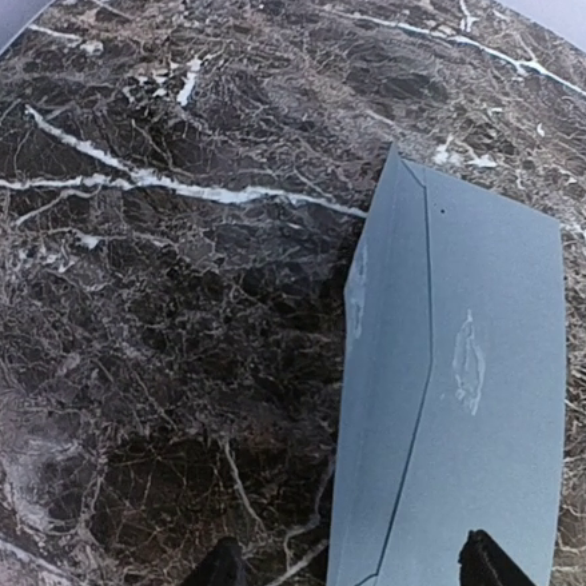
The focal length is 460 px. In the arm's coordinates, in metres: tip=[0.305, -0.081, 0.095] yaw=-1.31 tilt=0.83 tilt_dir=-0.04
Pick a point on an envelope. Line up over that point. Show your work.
Envelope: pixel (454, 402)
Spot straight below the gripper: (289, 524)
Error right in the picture ≈ 0.074 m
Error up in the picture ≈ 0.052 m
Picture right, in the arm's axes = (cos(yaw), sin(yaw)) = (cos(-1.31), sin(-1.31)) = (0.258, -0.966)
Picture up, in the arm's axes = (-sin(yaw), cos(yaw)) = (0.966, 0.258)
Move = error right × picture right + error up × picture up = 0.074 × (0.258, -0.966) + 0.052 × (0.966, 0.258) = (0.069, -0.058) m
New position = tip + move = (0.305, -0.081) + (0.069, -0.058) = (0.374, -0.139) m
Distance to move = √(0.069² + (-0.058)²) = 0.090 m
Lined up before moving (within 0.02 m)? 0.090 ≥ 0.02, so no
